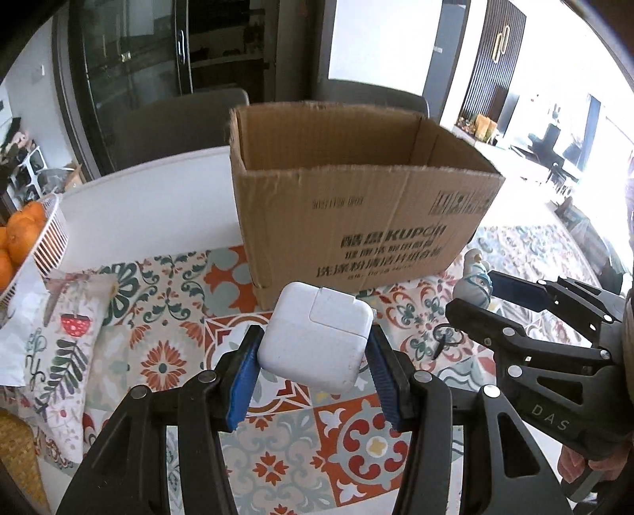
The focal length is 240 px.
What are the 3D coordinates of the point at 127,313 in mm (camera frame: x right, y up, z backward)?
(-215, -51, -217)

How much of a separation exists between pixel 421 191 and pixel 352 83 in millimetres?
634

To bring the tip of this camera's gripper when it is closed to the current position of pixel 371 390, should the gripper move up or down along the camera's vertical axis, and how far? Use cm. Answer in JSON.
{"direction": "down", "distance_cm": 7.6}

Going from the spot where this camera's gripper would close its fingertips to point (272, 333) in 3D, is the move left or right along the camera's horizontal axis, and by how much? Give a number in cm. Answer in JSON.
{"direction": "left", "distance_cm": 1.8}

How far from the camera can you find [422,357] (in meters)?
0.218

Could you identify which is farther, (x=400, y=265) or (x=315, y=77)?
(x=315, y=77)

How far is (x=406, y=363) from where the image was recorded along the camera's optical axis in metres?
0.086

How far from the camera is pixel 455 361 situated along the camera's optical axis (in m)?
0.216

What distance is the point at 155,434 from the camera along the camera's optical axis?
0.052 metres

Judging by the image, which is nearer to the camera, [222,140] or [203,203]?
[203,203]

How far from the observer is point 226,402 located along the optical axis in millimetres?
67

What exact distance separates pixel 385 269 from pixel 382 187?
105 mm

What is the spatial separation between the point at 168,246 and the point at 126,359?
15.5 cm

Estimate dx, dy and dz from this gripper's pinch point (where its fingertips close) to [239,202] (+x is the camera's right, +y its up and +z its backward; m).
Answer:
(-0.043, 0.074, -0.002)

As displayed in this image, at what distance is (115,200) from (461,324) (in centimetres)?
53.7

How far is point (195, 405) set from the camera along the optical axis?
0.060 metres

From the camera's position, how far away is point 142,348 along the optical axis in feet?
0.647

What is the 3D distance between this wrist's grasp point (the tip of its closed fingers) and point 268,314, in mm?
117

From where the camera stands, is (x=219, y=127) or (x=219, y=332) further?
(x=219, y=127)

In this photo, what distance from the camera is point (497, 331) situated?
9.6cm

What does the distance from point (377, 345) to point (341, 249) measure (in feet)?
0.322

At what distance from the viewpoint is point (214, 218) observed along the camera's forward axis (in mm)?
314

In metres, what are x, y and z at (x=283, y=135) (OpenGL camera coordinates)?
(-0.033, 0.144, -0.232)

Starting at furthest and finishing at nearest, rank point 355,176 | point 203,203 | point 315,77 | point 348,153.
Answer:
1. point 315,77
2. point 203,203
3. point 348,153
4. point 355,176

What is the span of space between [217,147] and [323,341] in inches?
19.68

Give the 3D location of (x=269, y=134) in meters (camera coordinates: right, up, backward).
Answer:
(-0.047, 0.142, -0.227)

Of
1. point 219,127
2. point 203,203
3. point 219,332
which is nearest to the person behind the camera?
point 219,332
